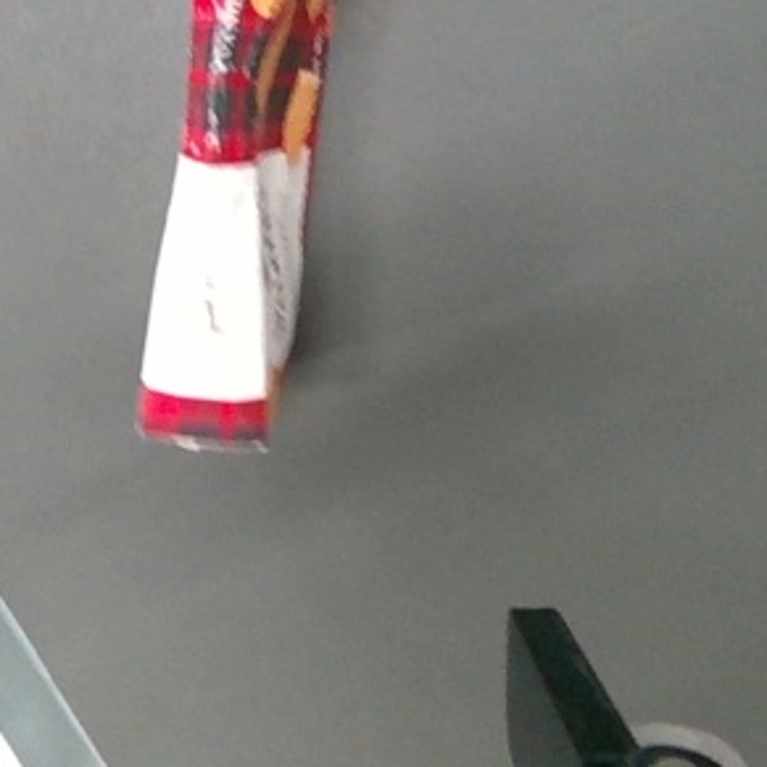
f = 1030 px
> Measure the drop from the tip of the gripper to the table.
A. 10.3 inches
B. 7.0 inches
A.
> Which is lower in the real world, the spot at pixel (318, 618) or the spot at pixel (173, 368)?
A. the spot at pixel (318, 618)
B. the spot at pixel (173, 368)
A.
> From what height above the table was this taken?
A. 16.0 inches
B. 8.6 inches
A.
